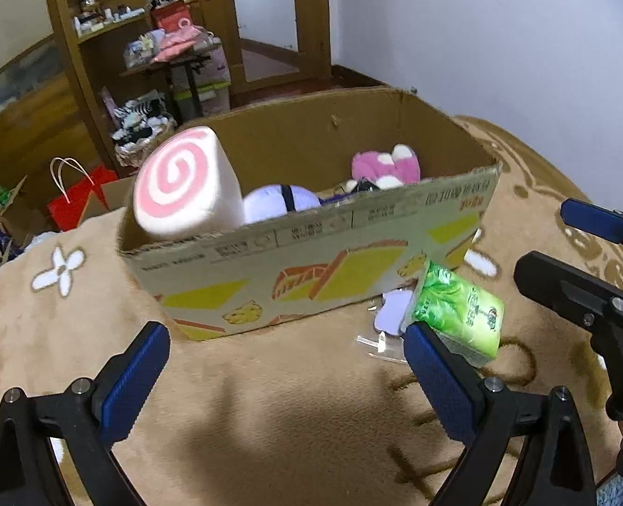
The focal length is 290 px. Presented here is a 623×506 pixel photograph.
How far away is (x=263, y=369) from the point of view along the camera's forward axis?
19.2cm

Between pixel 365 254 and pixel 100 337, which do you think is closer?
pixel 365 254

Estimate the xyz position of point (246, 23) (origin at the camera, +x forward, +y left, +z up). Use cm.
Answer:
(135.5, 37.7, 145.2)

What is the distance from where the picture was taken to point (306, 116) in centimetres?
23.7

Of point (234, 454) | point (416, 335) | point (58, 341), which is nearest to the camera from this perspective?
point (416, 335)

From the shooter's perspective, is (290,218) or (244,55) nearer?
(290,218)

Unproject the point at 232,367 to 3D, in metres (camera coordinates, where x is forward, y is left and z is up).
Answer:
(0.192, 0.056, -0.084)

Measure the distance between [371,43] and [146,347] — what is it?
1.92m

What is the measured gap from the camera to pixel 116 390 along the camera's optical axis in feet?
0.20

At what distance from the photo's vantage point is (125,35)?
30.49 inches

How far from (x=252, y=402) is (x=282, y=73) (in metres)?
2.04

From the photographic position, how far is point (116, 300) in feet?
0.73

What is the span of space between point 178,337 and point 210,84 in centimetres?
134.8

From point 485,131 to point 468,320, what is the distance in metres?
0.41

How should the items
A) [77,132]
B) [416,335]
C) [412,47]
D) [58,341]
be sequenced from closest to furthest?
[416,335] < [58,341] < [77,132] < [412,47]

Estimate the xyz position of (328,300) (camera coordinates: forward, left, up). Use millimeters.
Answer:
(205, -13, -34)

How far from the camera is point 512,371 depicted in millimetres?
173

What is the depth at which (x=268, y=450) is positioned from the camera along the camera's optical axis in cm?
15.5

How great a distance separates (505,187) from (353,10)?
1.78 meters

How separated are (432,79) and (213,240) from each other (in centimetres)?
154.2

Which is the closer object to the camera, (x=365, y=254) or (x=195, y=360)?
(x=365, y=254)

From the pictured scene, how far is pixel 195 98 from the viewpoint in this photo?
100.1 cm

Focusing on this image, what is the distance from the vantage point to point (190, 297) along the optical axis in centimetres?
15.9
